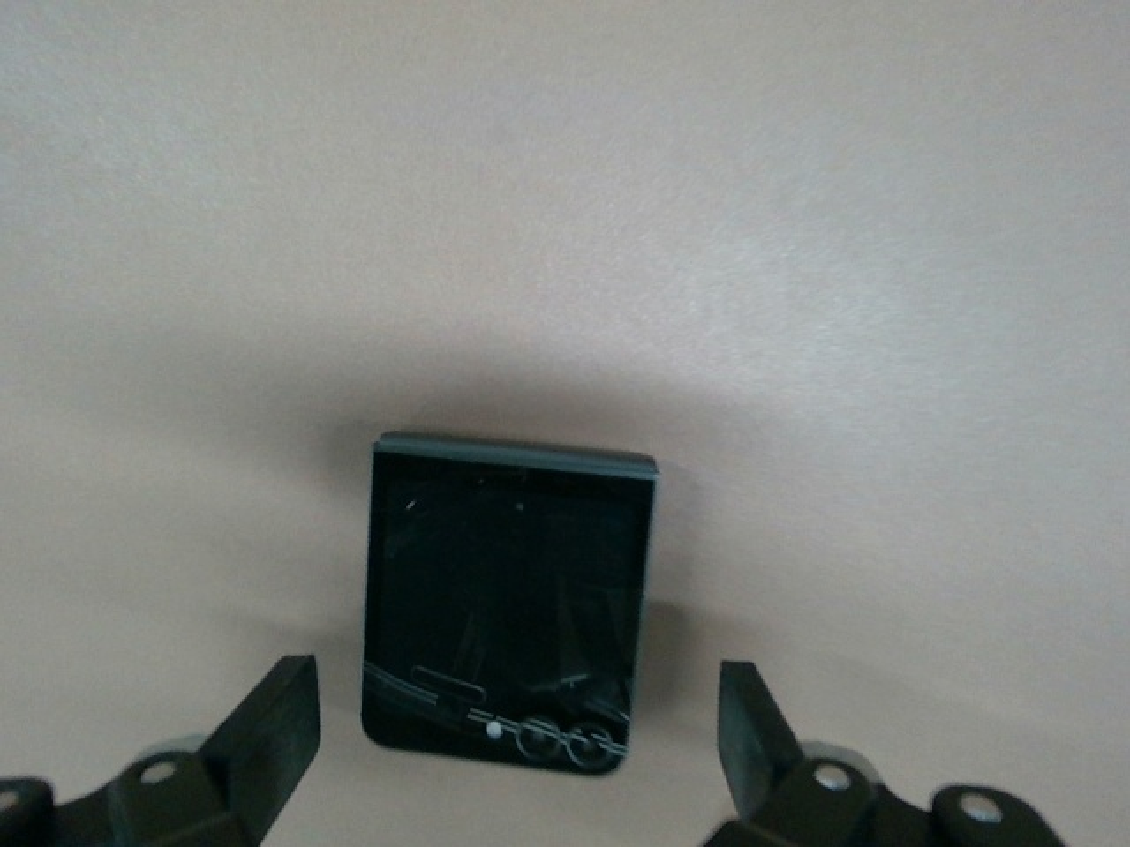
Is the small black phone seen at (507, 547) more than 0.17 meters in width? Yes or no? no
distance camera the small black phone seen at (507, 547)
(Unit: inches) 6.7
